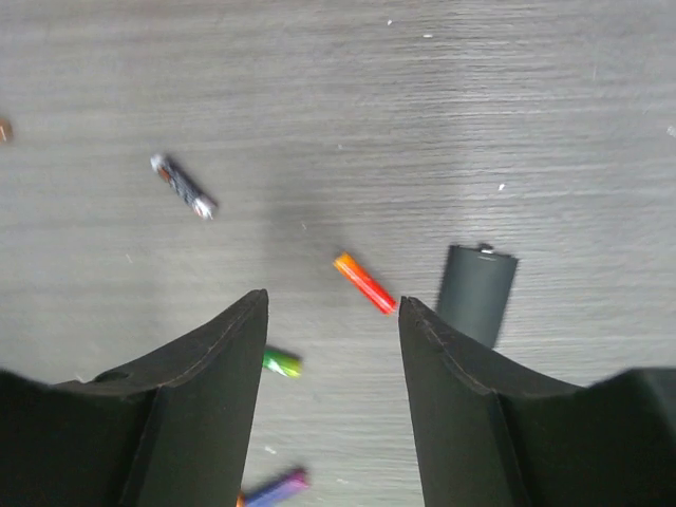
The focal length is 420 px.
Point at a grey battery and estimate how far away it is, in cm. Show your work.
Location: (163, 164)
Opposite edges: (154, 156), (212, 214)
Apparent size = √((212 - 154)² + (214 - 156)²) = 82 px
Real size ≈ 4.4 cm
Distance = focal length · real size / apparent size = 420 · 4.4 / 82 = 22.5 cm
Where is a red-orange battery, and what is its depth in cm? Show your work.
Location: (345, 264)
Opposite edges: (338, 257), (392, 310)
Apparent size = √((392 - 338)² + (310 - 257)²) = 76 px
Real size ≈ 4.3 cm
Distance = focal length · real size / apparent size = 420 · 4.3 / 76 = 23.8 cm
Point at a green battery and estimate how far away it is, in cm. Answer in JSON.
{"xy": [287, 364], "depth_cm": 24.0}
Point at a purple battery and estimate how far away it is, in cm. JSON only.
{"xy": [294, 483], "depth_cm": 25.1}
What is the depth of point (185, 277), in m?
0.243
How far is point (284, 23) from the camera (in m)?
0.220
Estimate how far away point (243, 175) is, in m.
0.233
